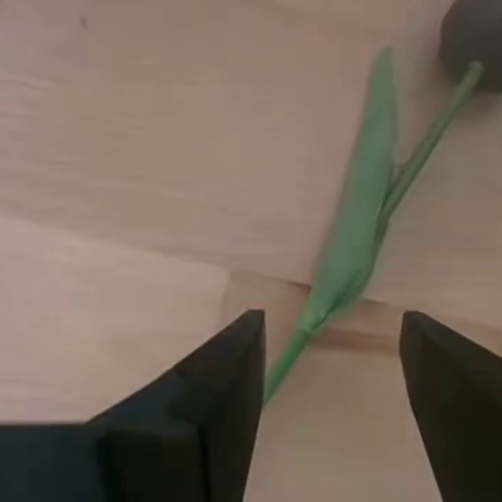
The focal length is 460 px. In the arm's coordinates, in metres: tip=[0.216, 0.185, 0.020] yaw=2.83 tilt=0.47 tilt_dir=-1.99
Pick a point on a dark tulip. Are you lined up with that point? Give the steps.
Dark tulip: at (501, 32)
Spot straight below the gripper: (322, 319)
Error right in the image ≈ 0.051 m
Error up in the image ≈ 0.085 m
Image right, in the arm's axes = (cos(yaw), sin(yaw)) = (cos(2.83), sin(2.83)) = (-0.952, 0.307)
Image up, in the arm's axes = (-sin(yaw), cos(yaw)) = (-0.307, -0.952)
Move = error right * image right + error up * image up = 0.051 * (-0.952, 0.307) + 0.085 * (-0.307, -0.952) = (-0.075, -0.065) m
Goal = tip + move = (0.216, 0.185) + (-0.075, -0.065) = (0.141, 0.120) m
Length of the move = sqrt((-0.075)^2 + (-0.065)^2) = 0.099 m
Lined up (within 0.02 m)? 0.099 >= 0.02, so no
